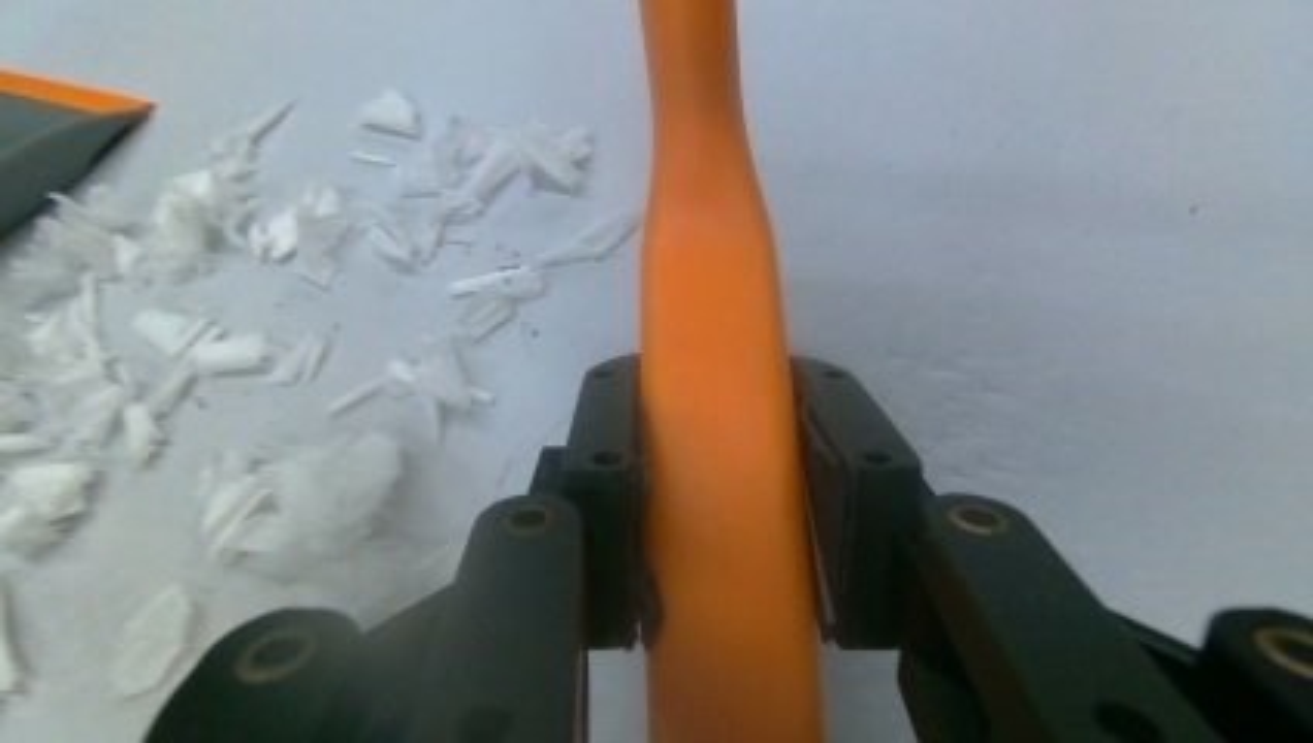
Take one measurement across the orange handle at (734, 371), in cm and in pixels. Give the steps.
Real size ≈ 2.0 cm
Edges: (642, 373), (787, 370)
Size in the image = sqrt((787 - 642)^2 + (373 - 370)^2) = 145 px
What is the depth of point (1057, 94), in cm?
20.4
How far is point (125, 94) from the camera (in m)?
0.30
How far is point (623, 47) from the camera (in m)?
0.25
